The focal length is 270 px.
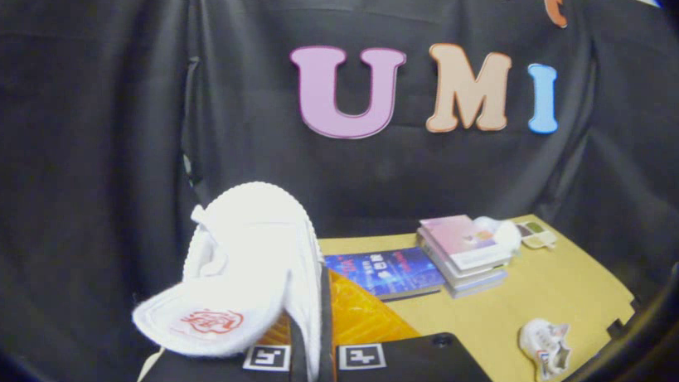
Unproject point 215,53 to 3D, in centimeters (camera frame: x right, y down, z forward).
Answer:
(-35.8, -45.9, 64.2)

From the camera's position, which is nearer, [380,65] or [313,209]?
[380,65]

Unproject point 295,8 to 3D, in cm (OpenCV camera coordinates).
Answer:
(-11.8, -61.4, 62.5)

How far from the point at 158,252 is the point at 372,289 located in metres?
0.58

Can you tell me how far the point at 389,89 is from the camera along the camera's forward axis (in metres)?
0.76

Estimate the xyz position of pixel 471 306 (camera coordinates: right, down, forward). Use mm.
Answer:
(309, 311, 527)

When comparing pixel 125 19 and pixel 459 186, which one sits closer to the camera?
pixel 125 19

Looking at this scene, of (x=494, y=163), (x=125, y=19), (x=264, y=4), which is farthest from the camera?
(x=494, y=163)

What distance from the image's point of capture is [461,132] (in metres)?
0.84

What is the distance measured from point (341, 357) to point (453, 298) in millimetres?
606

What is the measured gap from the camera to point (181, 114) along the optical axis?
66.4 cm

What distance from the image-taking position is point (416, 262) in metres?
0.64

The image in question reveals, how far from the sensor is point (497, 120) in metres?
0.84

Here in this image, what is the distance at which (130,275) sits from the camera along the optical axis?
52.3cm

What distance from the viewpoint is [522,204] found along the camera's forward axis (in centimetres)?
96.7

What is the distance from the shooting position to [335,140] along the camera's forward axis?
2.633ft

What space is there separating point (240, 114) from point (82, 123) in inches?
18.17

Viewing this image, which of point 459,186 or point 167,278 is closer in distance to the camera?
point 167,278

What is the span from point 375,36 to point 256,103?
16.98 inches

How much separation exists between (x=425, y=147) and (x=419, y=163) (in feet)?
0.21

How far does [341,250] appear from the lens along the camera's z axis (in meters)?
0.74

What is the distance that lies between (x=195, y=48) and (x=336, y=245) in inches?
31.31

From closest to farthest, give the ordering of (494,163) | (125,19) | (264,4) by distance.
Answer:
(125,19) → (264,4) → (494,163)
